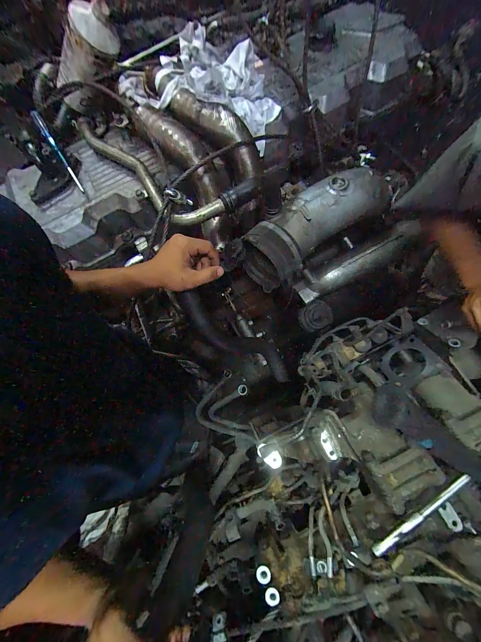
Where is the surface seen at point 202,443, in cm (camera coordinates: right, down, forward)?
(-8.6, 27.9, 56.0)

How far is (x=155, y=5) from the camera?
1.637 metres

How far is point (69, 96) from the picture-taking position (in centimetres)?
56.3

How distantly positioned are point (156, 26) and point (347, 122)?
206.5 centimetres

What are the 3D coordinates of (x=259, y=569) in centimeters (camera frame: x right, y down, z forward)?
(3.1, 41.1, 40.7)

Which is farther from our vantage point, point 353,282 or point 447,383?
point 353,282

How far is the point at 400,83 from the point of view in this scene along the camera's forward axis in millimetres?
612

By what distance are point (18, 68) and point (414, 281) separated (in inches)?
46.56

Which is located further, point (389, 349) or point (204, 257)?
point (389, 349)

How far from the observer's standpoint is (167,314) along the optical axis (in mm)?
691

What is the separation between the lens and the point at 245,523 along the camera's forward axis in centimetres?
48.5

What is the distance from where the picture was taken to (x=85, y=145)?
0.578m

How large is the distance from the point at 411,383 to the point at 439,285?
380 mm

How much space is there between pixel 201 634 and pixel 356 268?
0.796 meters

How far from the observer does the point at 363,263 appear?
673mm

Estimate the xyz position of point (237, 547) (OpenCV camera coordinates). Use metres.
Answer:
(-0.006, 0.420, 0.455)

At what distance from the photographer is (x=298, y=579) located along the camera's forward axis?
40.7 centimetres

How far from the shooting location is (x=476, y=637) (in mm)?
338

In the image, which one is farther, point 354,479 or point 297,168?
point 297,168

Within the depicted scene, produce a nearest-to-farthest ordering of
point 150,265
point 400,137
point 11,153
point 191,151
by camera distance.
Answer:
1. point 150,265
2. point 191,151
3. point 11,153
4. point 400,137

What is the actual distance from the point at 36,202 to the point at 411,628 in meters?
1.028

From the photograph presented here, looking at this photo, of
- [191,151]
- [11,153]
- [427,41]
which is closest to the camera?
[191,151]

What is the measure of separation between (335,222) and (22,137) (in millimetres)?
684
